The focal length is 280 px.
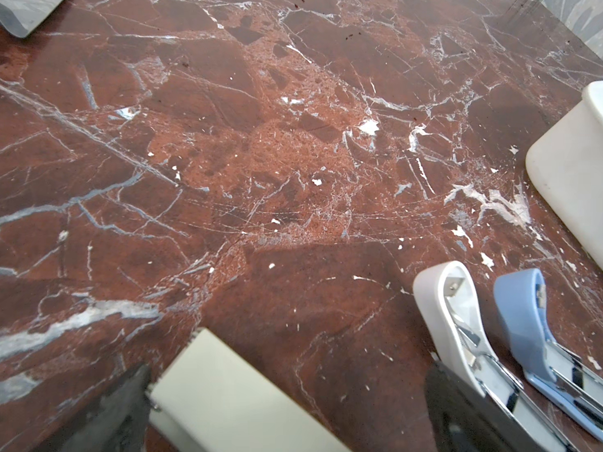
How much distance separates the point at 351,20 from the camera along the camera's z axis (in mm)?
300

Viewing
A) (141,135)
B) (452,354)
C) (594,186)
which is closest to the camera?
(452,354)

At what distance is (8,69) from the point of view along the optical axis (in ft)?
0.491

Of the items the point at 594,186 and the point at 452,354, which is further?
the point at 594,186

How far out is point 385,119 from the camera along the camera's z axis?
23.7cm

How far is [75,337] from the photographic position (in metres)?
0.107

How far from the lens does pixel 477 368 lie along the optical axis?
0.453 feet

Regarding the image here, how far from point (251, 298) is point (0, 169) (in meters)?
0.135

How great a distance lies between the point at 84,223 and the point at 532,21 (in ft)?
2.319

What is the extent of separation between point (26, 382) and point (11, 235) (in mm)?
59

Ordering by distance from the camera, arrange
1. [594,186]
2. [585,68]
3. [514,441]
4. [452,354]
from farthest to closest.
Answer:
[585,68]
[594,186]
[452,354]
[514,441]

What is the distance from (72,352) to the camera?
0.105 metres

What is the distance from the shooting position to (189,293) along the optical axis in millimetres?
128

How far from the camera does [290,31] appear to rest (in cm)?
25.6

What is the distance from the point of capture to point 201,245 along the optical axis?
13.9 cm

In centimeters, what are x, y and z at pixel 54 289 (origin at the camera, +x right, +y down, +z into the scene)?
(-10.5, 2.5, 11.2)

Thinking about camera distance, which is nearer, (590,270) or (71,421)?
(71,421)

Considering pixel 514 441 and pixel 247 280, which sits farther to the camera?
pixel 247 280

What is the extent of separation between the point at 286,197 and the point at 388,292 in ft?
0.258

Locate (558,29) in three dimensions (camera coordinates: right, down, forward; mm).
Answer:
(459, -331, 514)

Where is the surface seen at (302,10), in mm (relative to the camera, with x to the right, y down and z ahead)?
(0, -206, 280)

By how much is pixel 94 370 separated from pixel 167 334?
2.8 cm

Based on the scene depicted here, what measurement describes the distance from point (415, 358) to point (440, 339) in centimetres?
2.4
